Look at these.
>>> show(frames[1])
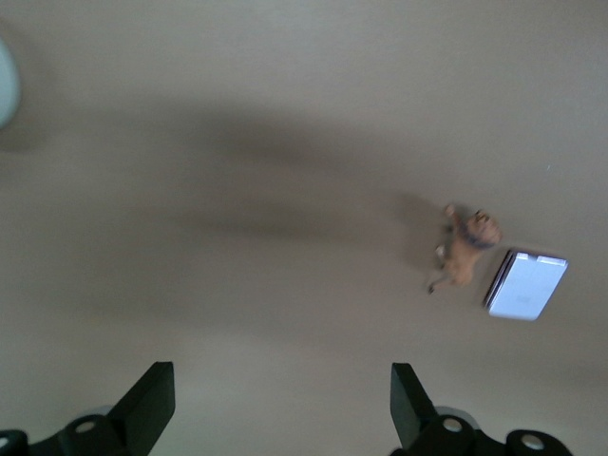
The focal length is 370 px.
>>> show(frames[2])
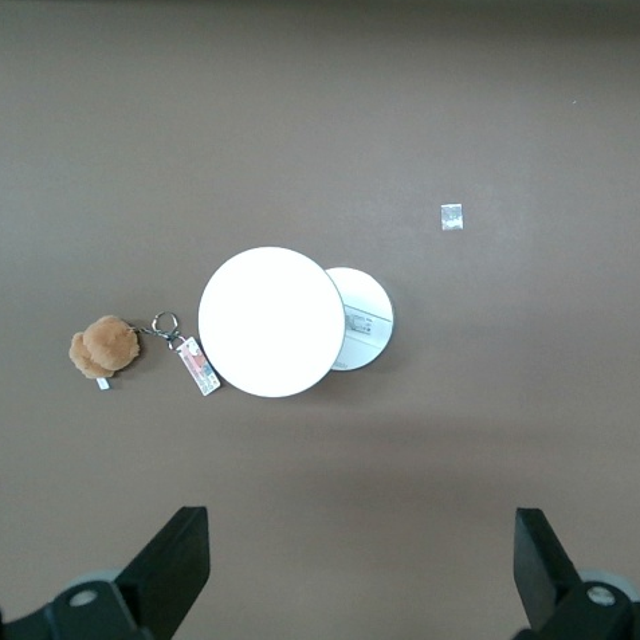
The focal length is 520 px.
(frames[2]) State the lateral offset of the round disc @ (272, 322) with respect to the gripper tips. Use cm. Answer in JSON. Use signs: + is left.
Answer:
{"left_cm": 8.6}
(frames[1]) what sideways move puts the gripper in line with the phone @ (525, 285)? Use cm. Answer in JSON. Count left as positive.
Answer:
{"left_cm": -27.8}
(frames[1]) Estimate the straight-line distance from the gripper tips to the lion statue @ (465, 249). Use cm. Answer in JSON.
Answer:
{"result_cm": 27.5}
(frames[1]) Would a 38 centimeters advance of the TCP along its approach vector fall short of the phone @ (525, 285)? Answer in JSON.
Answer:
{"result": false}
